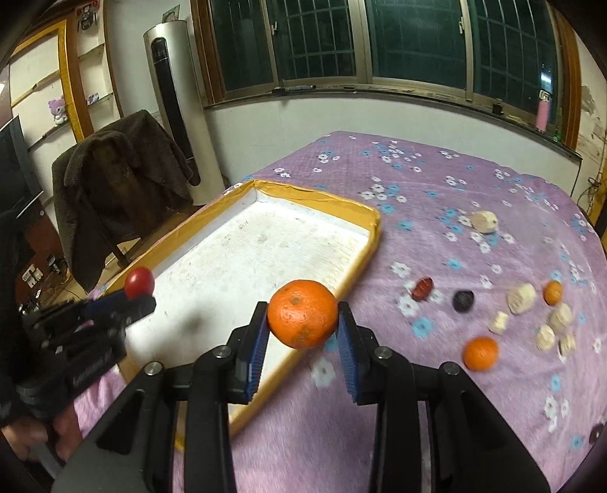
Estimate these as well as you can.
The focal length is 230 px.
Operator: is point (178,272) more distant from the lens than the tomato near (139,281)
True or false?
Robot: true
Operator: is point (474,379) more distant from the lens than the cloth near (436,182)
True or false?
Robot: false
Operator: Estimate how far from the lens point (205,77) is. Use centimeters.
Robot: 139.7 centimeters
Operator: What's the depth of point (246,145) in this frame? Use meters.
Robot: 1.697 meters
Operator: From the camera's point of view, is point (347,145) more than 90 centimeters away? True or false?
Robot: false
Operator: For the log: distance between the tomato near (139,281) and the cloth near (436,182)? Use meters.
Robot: 0.484 meters
